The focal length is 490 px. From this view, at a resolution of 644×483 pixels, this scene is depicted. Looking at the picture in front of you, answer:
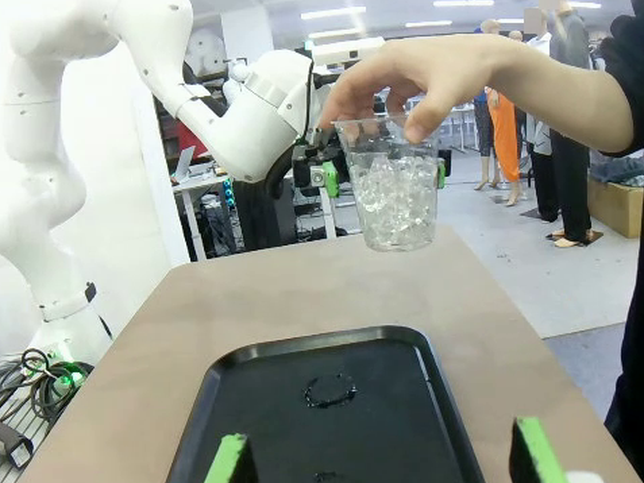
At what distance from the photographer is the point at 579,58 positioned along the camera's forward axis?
2.77 m

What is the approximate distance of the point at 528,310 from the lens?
2482 mm

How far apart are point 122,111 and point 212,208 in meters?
2.00

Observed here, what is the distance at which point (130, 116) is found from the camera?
1.80m

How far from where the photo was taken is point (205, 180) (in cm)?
311.1

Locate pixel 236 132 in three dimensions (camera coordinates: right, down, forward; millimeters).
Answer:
(-103, -133, 584)

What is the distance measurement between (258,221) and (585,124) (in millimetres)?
2903

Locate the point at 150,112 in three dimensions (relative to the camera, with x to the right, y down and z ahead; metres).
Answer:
(-0.720, -0.552, 1.952)

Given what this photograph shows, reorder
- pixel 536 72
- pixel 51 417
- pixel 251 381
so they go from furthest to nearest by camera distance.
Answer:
pixel 51 417, pixel 251 381, pixel 536 72

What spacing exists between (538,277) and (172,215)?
2.16 meters

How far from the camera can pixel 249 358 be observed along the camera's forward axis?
1.862 ft

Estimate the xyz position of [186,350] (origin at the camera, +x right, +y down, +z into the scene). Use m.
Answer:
(-0.183, 0.144, 0.635)

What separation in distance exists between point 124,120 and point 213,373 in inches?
61.02

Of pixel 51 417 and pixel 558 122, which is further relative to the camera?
pixel 51 417

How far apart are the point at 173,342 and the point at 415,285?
0.35 metres

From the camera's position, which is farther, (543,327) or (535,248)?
(535,248)

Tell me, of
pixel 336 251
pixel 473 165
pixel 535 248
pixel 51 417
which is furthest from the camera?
pixel 473 165

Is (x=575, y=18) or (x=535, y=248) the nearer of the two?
(x=575, y=18)

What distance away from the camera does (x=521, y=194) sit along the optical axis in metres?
4.59

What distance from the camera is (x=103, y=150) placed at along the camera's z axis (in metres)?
1.82

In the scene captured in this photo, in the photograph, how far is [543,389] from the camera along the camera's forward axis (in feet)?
1.32

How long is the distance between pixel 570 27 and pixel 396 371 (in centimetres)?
312.4

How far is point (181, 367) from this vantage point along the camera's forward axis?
58.9 centimetres
